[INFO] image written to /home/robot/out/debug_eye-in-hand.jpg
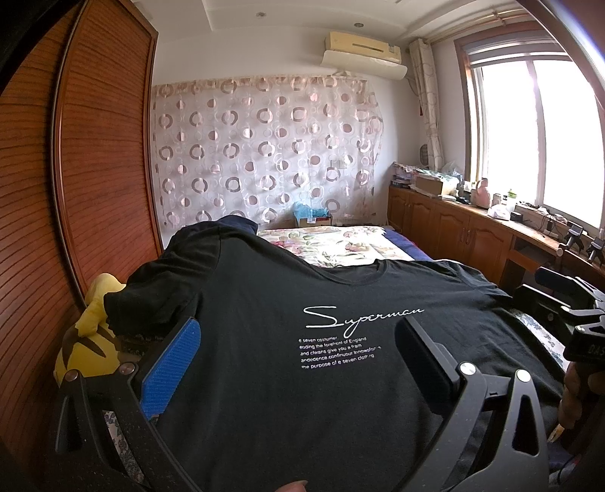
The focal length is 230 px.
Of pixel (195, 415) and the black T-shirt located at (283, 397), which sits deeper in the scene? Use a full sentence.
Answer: Of the two, pixel (195, 415) and the black T-shirt located at (283, 397), the farther is the black T-shirt located at (283, 397).
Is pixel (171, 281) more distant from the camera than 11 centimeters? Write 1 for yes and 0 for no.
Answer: 1
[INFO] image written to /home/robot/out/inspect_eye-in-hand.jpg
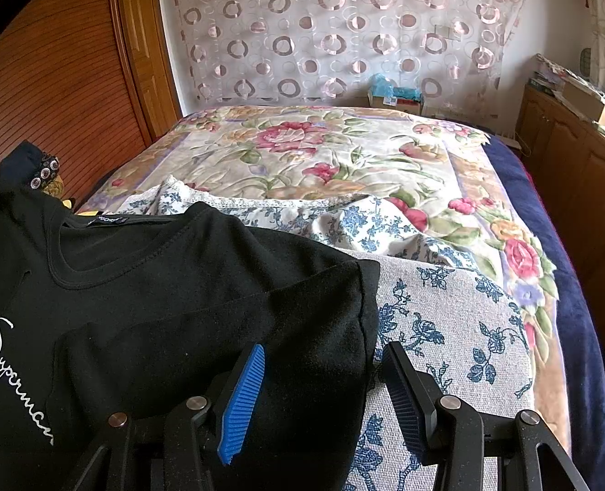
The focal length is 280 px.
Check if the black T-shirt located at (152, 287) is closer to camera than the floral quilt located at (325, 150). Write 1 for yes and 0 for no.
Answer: 1
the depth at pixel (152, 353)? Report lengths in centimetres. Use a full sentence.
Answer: Looking through the camera, pixel (152, 353) is about 12.1 centimeters away.
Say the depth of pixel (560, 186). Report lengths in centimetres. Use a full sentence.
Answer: Along the camera's viewing axis, pixel (560, 186) is 93.7 centimeters out.
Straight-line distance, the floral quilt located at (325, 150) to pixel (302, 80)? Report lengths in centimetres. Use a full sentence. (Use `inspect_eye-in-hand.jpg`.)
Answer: The actual distance between the floral quilt located at (325, 150) and pixel (302, 80) is close to 109.3 centimeters.
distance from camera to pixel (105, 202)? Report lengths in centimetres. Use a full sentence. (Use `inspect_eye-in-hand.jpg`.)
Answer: From the lens, pixel (105, 202) is about 70.7 centimeters away.
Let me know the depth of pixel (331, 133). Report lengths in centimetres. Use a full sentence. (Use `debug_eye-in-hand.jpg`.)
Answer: The image puts pixel (331, 133) at a depth of 190.6 centimeters.
